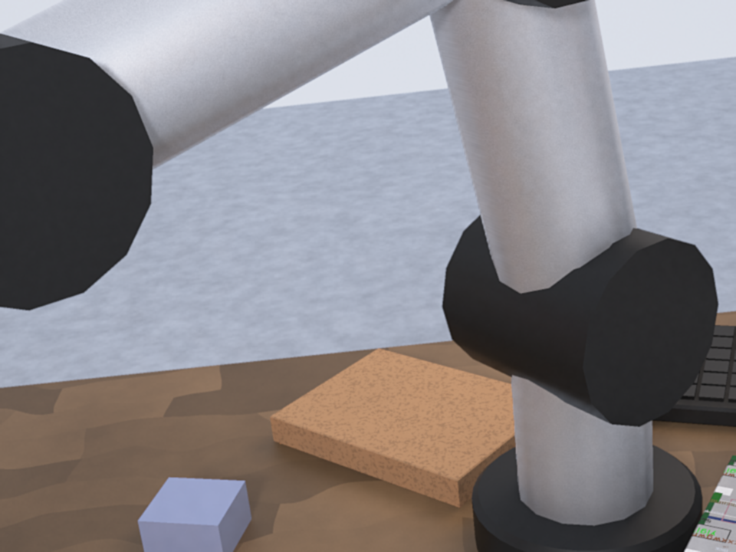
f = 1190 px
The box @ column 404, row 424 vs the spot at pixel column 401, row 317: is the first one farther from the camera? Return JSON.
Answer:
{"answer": false}
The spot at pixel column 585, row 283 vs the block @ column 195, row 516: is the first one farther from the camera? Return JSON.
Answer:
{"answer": false}
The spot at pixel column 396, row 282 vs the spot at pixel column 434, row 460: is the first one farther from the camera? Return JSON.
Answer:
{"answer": true}
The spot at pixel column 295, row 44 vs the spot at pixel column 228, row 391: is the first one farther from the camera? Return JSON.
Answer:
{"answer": false}
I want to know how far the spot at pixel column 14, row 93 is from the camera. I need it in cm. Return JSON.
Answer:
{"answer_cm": 41.9}
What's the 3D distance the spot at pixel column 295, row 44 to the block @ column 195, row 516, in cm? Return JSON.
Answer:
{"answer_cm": 33.9}
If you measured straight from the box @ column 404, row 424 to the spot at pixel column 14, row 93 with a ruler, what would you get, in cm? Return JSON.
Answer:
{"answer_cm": 43.7}
